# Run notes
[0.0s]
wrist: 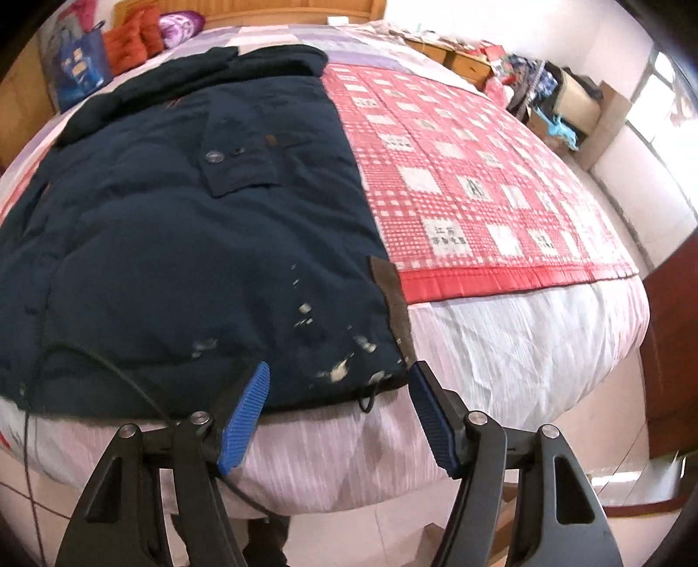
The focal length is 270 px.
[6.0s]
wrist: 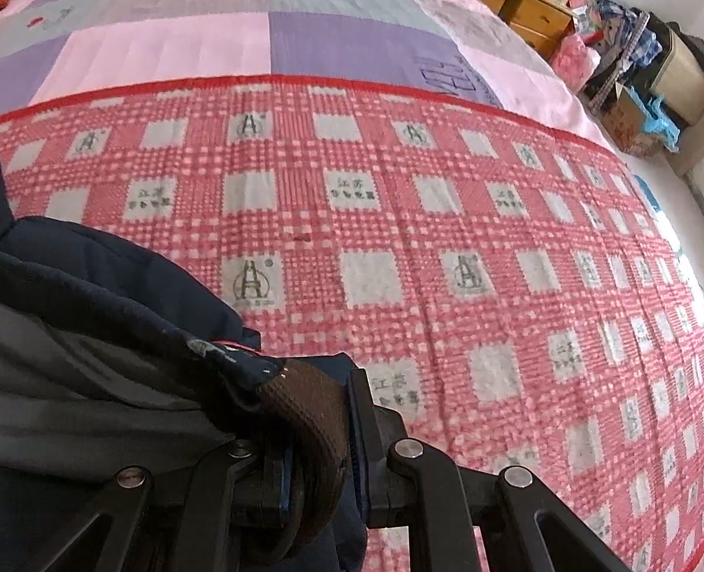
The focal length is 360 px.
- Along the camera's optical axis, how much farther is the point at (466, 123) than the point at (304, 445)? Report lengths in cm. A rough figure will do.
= 31
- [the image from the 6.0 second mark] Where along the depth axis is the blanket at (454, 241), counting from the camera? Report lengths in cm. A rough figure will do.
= 29
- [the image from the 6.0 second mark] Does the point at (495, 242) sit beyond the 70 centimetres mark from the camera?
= nope
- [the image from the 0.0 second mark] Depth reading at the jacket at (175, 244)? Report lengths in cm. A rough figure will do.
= 16
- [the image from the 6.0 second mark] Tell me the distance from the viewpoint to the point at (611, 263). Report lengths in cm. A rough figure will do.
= 35
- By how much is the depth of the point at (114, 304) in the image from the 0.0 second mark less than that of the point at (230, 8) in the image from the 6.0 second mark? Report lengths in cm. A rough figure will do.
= 30
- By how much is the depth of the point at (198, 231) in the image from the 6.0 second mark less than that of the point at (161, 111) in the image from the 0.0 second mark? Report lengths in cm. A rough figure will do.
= 5
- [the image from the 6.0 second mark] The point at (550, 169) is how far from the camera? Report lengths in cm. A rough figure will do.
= 40
